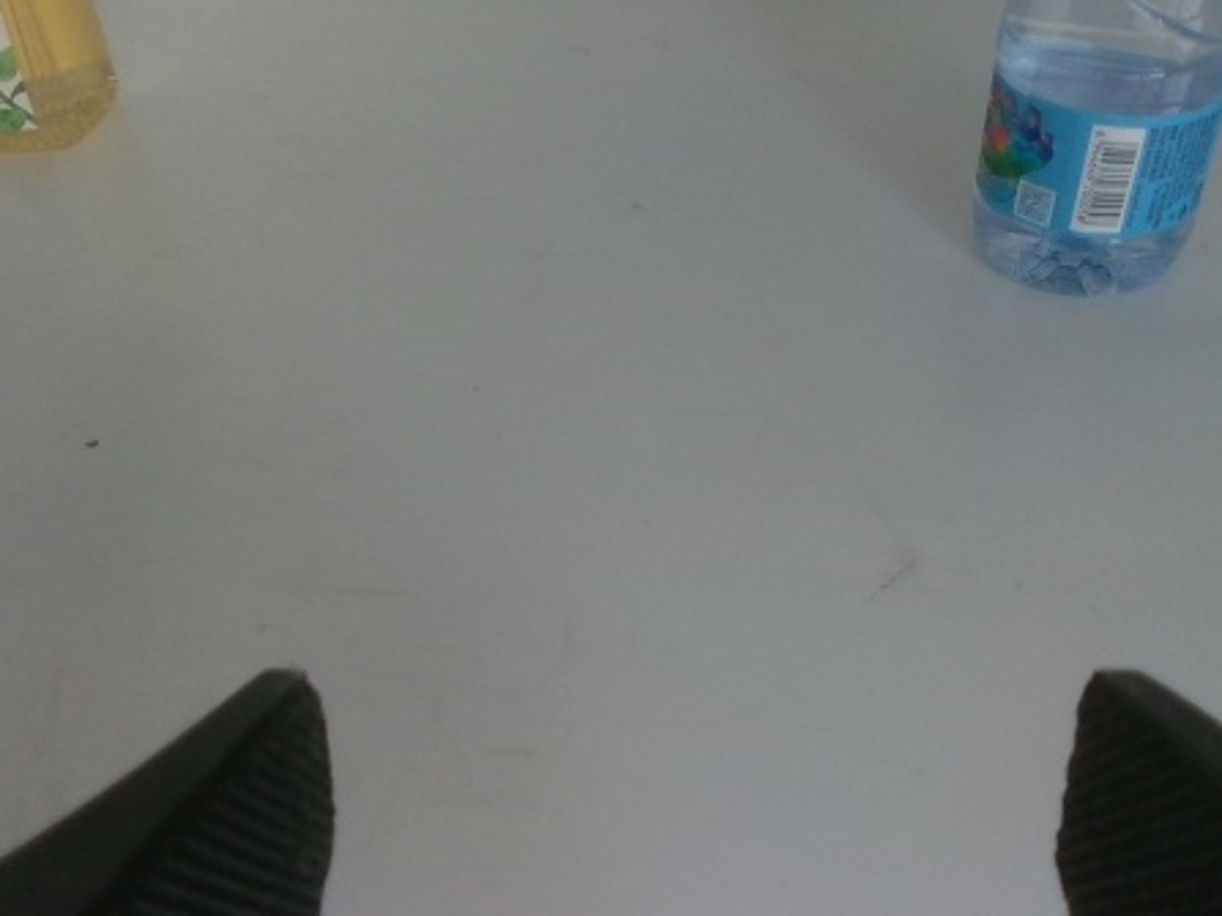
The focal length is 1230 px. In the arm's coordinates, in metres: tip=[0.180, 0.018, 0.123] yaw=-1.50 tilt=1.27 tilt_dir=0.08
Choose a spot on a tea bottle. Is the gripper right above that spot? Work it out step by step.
Tea bottle: at (6, 47)
Going straight down, the gripper lands: below the picture
Error right in the picture ~ -0.221 m
Error up in the picture ~ 0.331 m
Picture right, in the arm's axes = (cos(yaw), sin(yaw)) = (cos(-1.50), sin(-1.50)) = (0.071, -0.997)
Picture up, in the arm's axes = (-sin(yaw), cos(yaw)) = (0.997, 0.071)
Move = error right * picture right + error up * picture up = -0.221 * (0.071, -0.997) + 0.331 * (0.997, 0.071) = (0.314, 0.244) m
Target = tip + move = (0.180, 0.018) + (0.314, 0.244) = (0.494, 0.262) m
Length of the move = sqrt(0.314**2 + 0.244**2) = 0.398 m
Lined up (within 0.02 m)? 0.398 >= 0.02, so no
